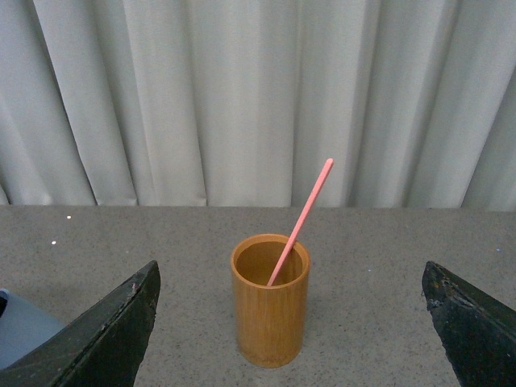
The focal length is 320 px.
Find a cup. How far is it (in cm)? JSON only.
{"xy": [269, 312], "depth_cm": 30.8}
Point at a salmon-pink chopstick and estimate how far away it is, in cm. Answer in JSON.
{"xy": [328, 164], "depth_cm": 32.0}
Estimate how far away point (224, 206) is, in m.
0.637
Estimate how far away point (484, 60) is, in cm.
51.6
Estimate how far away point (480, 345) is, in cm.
7.7
